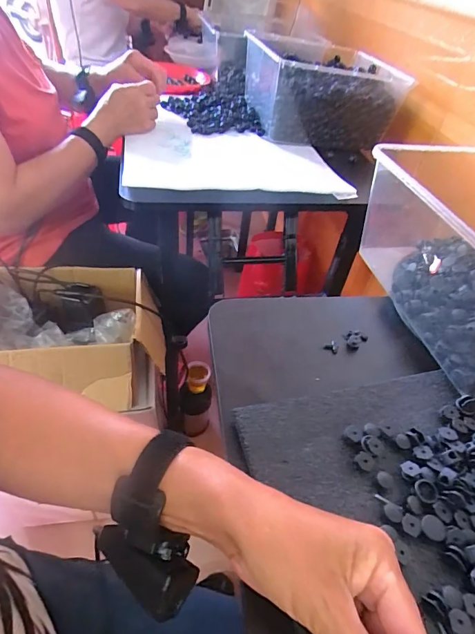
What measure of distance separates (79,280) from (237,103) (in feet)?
1.786

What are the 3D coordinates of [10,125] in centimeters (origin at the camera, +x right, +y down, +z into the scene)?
(-36.9, -31.1, 62.6)

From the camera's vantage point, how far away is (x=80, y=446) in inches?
9.80

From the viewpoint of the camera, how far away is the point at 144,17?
137.9 centimetres

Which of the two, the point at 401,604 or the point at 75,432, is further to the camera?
the point at 75,432

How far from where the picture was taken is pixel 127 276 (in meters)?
0.730

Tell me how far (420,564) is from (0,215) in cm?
70.0

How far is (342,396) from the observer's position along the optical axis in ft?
1.152

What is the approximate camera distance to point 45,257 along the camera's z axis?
0.738 metres

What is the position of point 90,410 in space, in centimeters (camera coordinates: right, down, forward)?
(-10.1, 6.4, 26.5)

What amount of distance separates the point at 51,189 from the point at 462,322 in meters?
0.647

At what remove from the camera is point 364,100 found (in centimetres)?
79.9

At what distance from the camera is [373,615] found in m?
0.209

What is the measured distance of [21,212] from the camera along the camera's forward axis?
63.2 cm

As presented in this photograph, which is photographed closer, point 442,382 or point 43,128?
point 442,382

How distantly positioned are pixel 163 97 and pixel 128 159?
33.7 centimetres

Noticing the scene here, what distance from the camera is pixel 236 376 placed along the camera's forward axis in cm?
37.9

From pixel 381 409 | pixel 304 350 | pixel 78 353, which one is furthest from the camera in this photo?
pixel 78 353

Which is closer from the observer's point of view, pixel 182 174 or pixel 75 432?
pixel 75 432

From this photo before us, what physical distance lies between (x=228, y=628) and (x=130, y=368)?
350 mm

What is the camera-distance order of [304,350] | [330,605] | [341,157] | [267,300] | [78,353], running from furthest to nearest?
[341,157], [78,353], [267,300], [304,350], [330,605]

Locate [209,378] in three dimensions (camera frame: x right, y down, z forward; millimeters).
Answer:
(-72, 160, 999)

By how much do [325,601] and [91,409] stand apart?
18.0 cm
